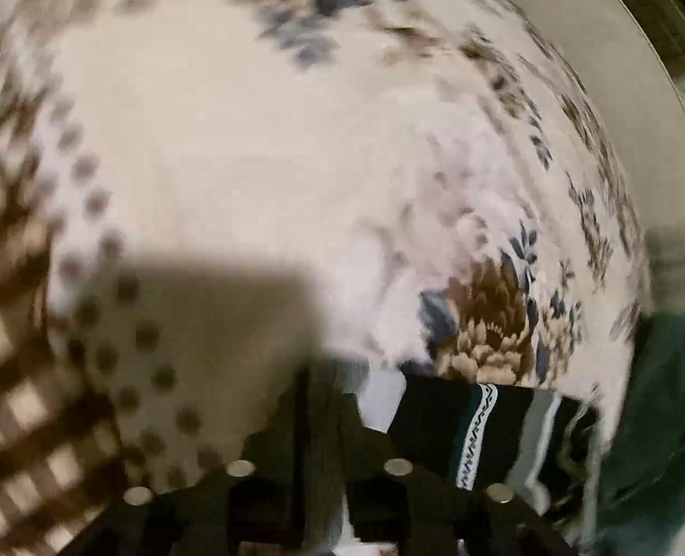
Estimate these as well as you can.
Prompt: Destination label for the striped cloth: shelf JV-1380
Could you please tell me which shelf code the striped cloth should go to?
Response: JV-1380

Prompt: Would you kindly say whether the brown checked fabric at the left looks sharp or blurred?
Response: It looks blurred.

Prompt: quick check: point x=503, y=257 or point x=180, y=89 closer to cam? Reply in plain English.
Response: Point x=180, y=89, by the look of it.

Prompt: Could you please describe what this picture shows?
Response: A dark gripper with round studs is held over cream floral fabric, with a black striped cloth, dark green material and brown checked and dotted patterns around it.

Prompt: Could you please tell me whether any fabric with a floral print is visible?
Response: Yes, there is.

